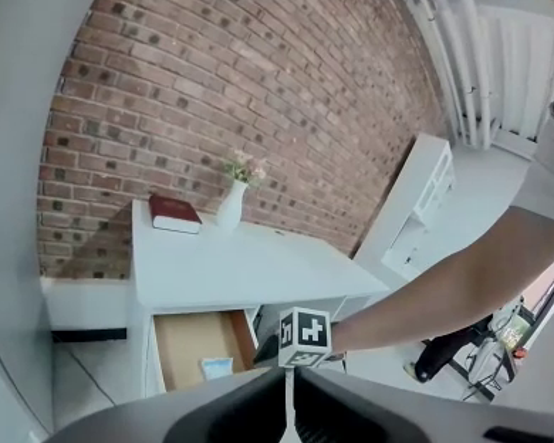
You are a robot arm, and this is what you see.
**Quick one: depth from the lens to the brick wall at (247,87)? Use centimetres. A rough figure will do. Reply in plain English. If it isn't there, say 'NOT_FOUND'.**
Roughly 99 cm from the viewpoint.

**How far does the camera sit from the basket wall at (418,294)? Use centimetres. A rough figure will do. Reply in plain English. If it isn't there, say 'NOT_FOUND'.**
NOT_FOUND

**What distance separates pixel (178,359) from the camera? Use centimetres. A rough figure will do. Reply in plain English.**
Close to 54 cm.

